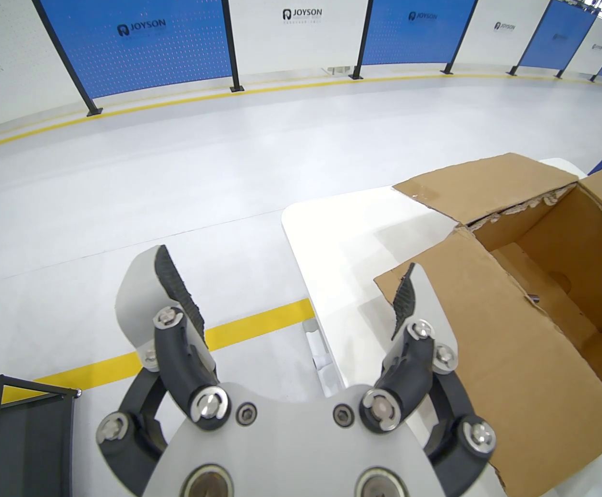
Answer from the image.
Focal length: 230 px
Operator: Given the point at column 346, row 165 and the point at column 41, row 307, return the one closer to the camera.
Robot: The point at column 41, row 307.
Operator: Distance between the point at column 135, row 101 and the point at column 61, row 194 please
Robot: 4.3 feet.
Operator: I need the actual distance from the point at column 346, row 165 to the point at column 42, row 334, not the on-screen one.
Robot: 6.4 feet.
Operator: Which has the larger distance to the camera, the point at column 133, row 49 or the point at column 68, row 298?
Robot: The point at column 133, row 49.
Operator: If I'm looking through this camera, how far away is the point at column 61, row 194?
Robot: 4.5 feet.
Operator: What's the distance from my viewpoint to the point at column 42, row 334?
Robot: 2.9 feet.
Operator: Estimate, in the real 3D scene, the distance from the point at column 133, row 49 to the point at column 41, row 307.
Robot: 7.3 feet.
